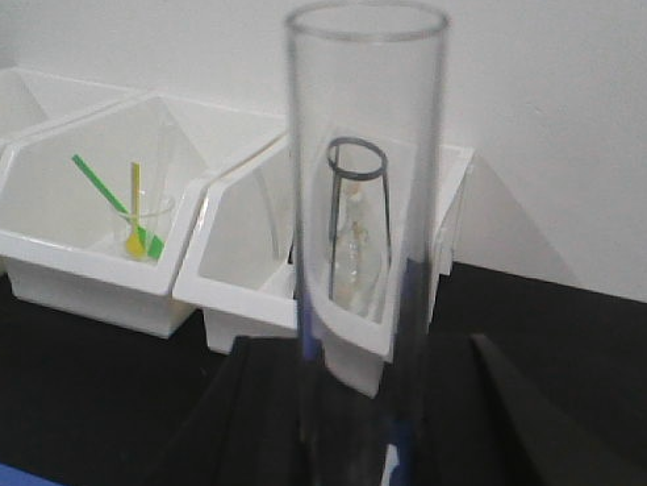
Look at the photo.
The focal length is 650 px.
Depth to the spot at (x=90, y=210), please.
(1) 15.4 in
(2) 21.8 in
(2) 21.8 in
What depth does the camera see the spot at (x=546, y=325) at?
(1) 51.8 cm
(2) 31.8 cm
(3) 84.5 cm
(1) 51.8 cm
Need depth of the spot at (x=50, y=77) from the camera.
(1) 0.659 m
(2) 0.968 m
(1) 0.659 m
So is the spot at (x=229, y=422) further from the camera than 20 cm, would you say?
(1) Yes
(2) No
(2) No
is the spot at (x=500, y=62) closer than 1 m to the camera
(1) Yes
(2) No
(1) Yes
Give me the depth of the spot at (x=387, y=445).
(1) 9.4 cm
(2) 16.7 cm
(1) 9.4 cm
